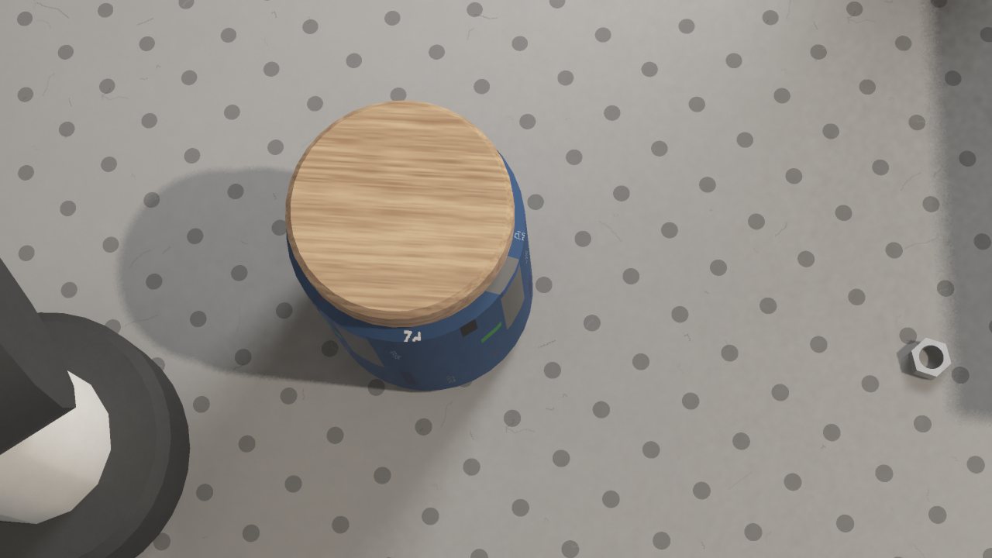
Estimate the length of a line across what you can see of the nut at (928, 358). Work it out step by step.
Actual span ~ 1.6 cm
Endpoints: (913, 373), (945, 344)
Span in pixels = sqrt((945 - 913)**2 + (373 - 344)**2) = 43 px
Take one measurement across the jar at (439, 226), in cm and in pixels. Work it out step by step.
Actual span ~ 7.6 cm
Endpoints: (319, 312), (513, 174)
Span in pixels = sqrt((513 - 319)**2 + (312 - 174)**2) = 238 px
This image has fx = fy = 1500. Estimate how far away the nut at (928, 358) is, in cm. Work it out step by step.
Depth = focal length * actual span / span in pixels = 1500 * 1.6 / 43 = 55.8 cm
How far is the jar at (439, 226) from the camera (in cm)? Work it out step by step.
Depth = focal length * actual span / span in pixels = 1500 * 7.6 / 238 = 47.9 cm
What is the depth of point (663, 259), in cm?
56.7
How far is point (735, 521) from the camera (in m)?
0.54
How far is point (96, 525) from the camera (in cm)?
51.7
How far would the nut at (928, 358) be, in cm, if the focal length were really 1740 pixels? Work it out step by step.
Depth = focal length * actual span / span in pixels = 1740 * 1.6 / 43 = 64.7 cm
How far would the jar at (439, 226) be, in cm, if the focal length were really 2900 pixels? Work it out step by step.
Depth = focal length * actual span / span in pixels = 2900 * 7.6 / 238 = 92.6 cm
